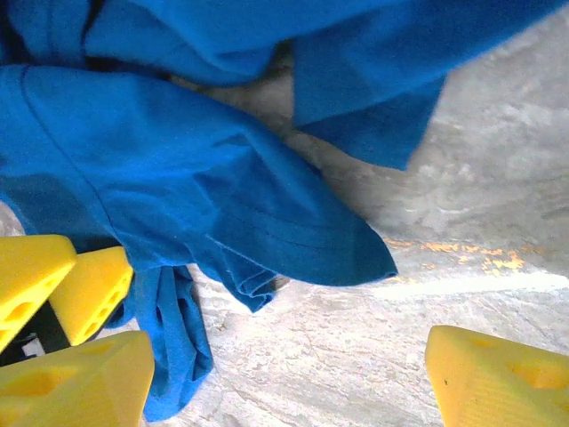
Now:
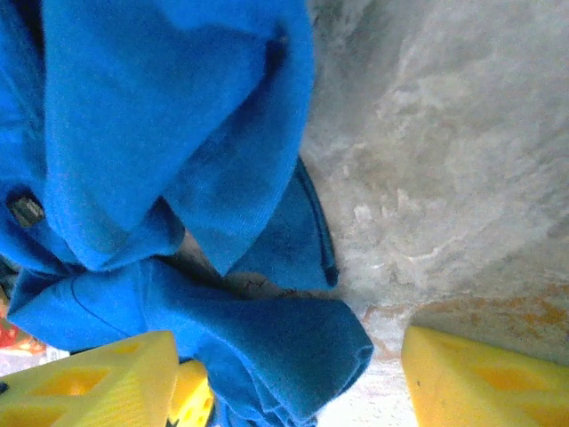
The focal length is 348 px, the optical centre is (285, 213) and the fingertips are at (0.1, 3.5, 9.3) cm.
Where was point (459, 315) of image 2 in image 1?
[452, 255]
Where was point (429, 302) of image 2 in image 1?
[436, 242]
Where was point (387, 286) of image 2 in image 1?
[409, 226]
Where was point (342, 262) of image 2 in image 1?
[381, 201]
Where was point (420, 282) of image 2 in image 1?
[438, 228]
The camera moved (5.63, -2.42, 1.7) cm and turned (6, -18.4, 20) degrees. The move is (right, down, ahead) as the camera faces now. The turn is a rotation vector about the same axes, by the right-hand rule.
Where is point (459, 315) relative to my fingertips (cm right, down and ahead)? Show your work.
Same point in image 1: (452, 255)
Lens distortion: small
With the camera's turn undone = (452, 255) rotated by (-6, 18.4, -20) degrees = (636, 208)
Disparity in x = 636 - 459 = 177 px
Pixels from centre = 636 - 285 = 351 px
Depth = (focal length * move right - pixels from centre * move ahead) / disparity = (348 * 5.63 - 351 * 1.7) / 177 = (1959.24 - 596.7) / 177 = 1362.54 / 177 = 7.7 cm
Right of the camera = (x - centre x) * depth / focal length = (459 - 285) * 7.7 / 348 = 3.9 cm
Down from the camera = (y - centre y) * depth / focal length = (315 - 213) * 7.7 / 348 = 2.3 cm
Offset = (right, down, depth) - fingertips = (3.9, 2.3, 7.7) - (0.1, 3.5, 9.3) = (3.8, -1.2, -1.6) cm
Between the fingers? maybe
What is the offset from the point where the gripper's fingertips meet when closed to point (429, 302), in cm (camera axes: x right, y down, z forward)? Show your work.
Same point in image 1: (436, 242)
Lens distortion: small
With the camera's turn undone = (436, 242) rotated by (-6, 18.4, -20) degrees = (605, 200)
Disparity in x = 605 - 429 = 176 px
Pixels from centre = 605 - 285 = 320 px
Depth = (focal length * move right - pixels from centre * move ahead) / disparity = (348 * 5.63 - 320 * 1.7) / 176 = (1959.24 - 544) / 176 = 1415.24 / 176 = 8.0 cm
Right of the camera = (x - centre x) * depth / focal length = (429 - 285) * 8.0 / 348 = 3.3 cm
Down from the camera = (y - centre y) * depth / focal length = (302 - 213) * 8.0 / 348 = 2.0 cm
Offset = (right, down, depth) - fingertips = (3.3, 2.0, 8.0) - (0.1, 3.5, 9.3) = (3.2, -1.5, -1.3) cm
Between the fingers? no
